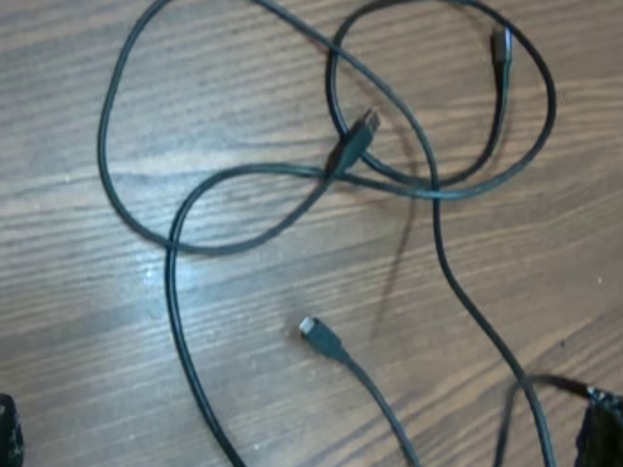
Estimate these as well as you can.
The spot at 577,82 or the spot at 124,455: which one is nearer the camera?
The spot at 124,455, it seems.
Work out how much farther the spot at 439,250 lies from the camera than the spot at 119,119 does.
The spot at 439,250 sits 56 mm further back.
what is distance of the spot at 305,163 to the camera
I'd estimate 332 mm.
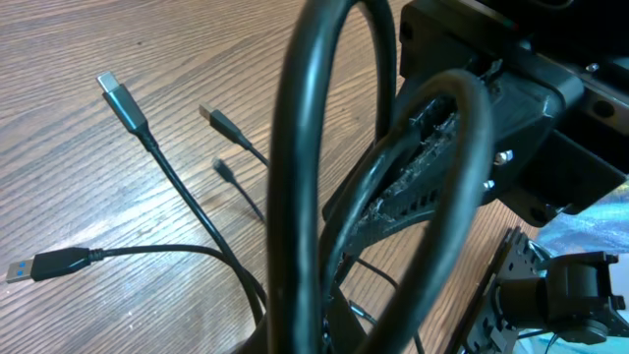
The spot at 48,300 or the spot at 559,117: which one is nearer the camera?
The spot at 559,117, it seems.
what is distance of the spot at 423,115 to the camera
I'd estimate 108 mm.
